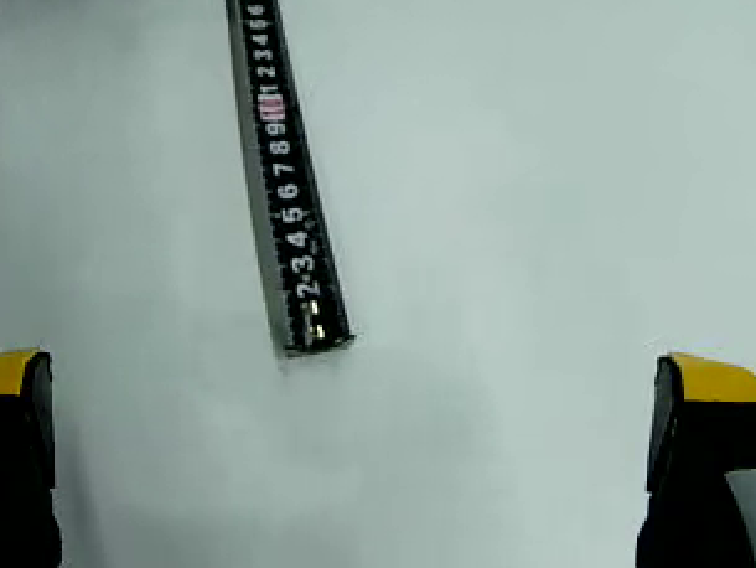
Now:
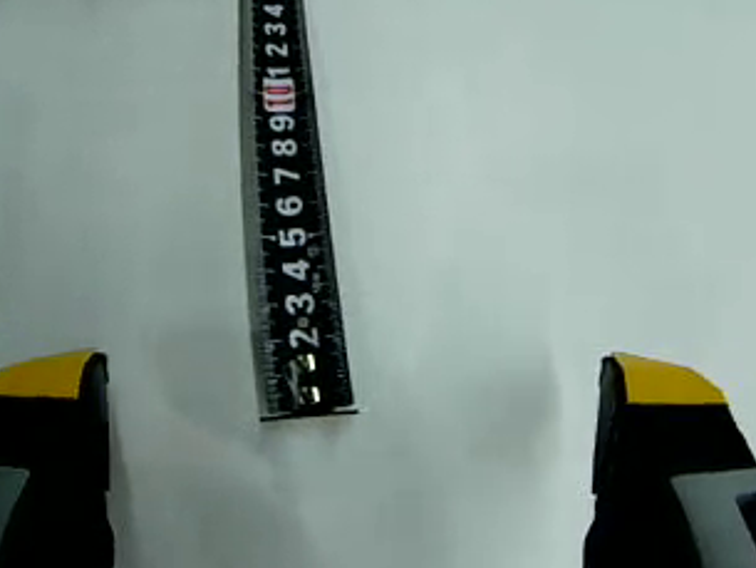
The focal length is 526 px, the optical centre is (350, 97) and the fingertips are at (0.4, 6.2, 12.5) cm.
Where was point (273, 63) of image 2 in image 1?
[264, 82]
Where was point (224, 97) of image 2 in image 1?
[222, 107]
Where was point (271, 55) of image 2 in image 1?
[261, 75]
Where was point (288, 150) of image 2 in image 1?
[283, 149]
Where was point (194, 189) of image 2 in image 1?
[206, 189]
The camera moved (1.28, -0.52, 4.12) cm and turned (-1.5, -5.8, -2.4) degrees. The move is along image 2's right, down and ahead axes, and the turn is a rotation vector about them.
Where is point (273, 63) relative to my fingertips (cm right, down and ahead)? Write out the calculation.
In image 1: (264, 82)
Lens distortion: small
Corrected for the turn = (264, 82) rotated by (1.5, 5.8, 2.4) degrees = (319, 66)
Disparity in x = 319 - 273 = 46 px
Pixels from centre = 319 - 350 = -31 px
Depth = (focal length · move right - pixels from centre · move ahead) / disparity = (526 · 1.28 - (-31) · 4.12) / 46 = (673.28 - (-127.72)) / 46 = 801 / 46 = 17.4 cm
Right of the camera = (x - centre x) · depth / focal length = (273 - 350) · 17.4 / 526 = -2.5 cm
Down from the camera = (y - centre y) · depth / focal length = (63 - 97) · 17.4 / 526 = -1.1 cm
From the fingertips = (right, down, depth) - fingertips = (-2.5, -1.1, 17.4) - (0.4, 6.2, 12.5) = (-2.9, -7.3, 4.9) cm
If I closed now, would that point be between the fingertips? no
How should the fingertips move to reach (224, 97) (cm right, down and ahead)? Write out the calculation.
In image 1: (222, 107)
Lens distortion: small
Corrected for the turn = (222, 107) rotated by (1.5, 5.8, 2.4) degrees = (277, 89)
Disparity in x = 277 - 224 = 53 px
Pixels from centre = 277 - 350 = -73 px
Depth = (focal length · move right - pixels from centre · move ahead) / disparity = (526 · 1.28 - (-73) · 4.12) / 53 = (673.28 - (-300.76)) / 53 = 974.04 / 53 = 18.4 cm
Right of the camera = (x - centre x) · depth / focal length = (224 - 350) · 18.4 / 526 = -4.4 cm
Down from the camera = (y - centre y) · depth / focal length = (97 - 97) · 18.4 / 526 = 0.0 cm
From the fingertips = (right, down, depth) - fingertips = (-4.4, 0.0, 18.4) - (0.4, 6.2, 12.5) = (-4.8, -6.2, 5.9) cm
If I closed now, would that point be between the fingertips? no
